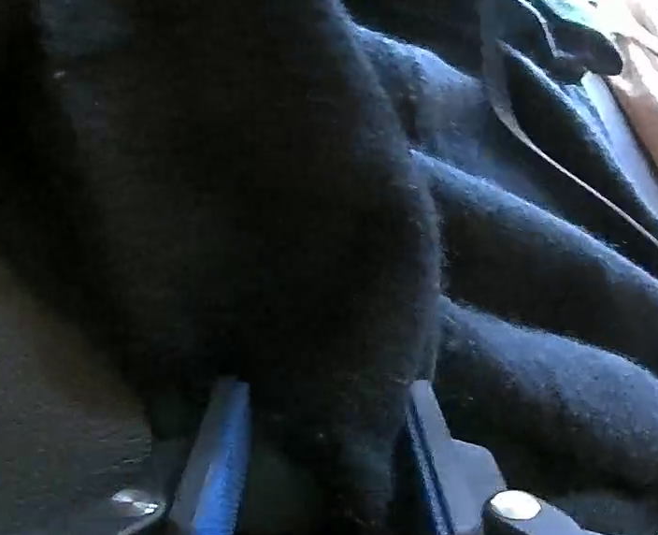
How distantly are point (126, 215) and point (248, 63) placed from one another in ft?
0.12

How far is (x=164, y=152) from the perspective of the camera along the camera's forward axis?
10.6cm

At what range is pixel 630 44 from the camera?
18.57 inches

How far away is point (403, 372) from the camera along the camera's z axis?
0.333 feet

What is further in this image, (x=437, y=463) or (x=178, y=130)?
(x=178, y=130)

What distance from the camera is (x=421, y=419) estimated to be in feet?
0.31

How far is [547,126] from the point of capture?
8.57 inches

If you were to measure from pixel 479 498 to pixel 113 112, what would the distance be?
93 millimetres

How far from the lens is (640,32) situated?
48.2 cm

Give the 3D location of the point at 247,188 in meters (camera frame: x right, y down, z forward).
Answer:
(-0.015, -0.015, 0.105)

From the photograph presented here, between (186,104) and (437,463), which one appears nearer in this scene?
(437,463)

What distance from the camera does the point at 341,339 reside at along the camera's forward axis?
0.10 meters

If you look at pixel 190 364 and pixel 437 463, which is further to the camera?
pixel 190 364

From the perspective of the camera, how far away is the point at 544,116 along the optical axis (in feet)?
0.71

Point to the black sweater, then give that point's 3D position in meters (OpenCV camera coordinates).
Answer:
[236, 110], at (-0.017, -0.029, 0.104)

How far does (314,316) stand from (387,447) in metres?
0.03

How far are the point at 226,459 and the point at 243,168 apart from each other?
0.05 m

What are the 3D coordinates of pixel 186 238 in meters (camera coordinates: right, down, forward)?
(-0.027, -0.005, 0.106)
